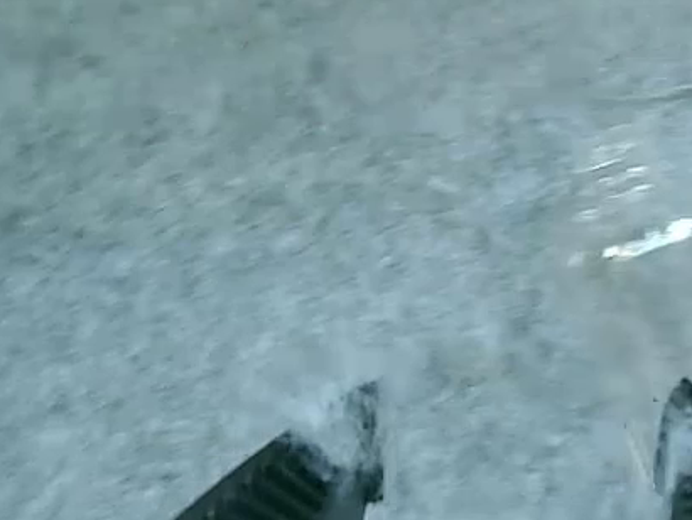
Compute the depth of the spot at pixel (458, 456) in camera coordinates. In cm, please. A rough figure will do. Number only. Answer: 20
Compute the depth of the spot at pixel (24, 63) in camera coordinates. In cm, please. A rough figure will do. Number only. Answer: 20
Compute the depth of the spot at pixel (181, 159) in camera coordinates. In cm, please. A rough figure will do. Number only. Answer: 20
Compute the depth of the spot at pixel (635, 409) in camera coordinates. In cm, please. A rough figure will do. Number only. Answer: 20
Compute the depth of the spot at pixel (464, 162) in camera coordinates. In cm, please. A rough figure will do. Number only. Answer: 20
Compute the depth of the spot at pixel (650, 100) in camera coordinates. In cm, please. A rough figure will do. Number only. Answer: 20
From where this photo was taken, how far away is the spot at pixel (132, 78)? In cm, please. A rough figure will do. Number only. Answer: 20
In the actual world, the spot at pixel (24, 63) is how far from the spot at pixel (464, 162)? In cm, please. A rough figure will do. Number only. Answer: 11
